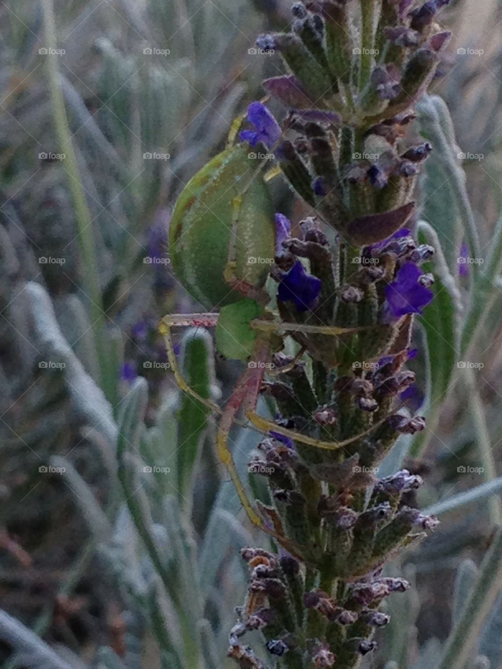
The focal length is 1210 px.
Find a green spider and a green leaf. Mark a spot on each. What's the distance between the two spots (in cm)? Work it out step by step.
Green spider: at (240, 293), depth ≈ 11.8 cm
Green leaf: at (438, 333), depth ≈ 13.9 cm
Difference in the image plane ≈ 2.3 cm
Depth difference = 13.9 - 11.8 = 2.1 cm
Distance = √(difference in the image plane² + depth difference²) = √(2.3² + 2.1²) = 3.1 cm
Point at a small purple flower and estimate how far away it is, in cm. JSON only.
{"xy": [406, 293], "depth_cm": 11.0}
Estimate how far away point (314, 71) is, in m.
0.109
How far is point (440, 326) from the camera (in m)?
0.138
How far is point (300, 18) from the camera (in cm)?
10.9
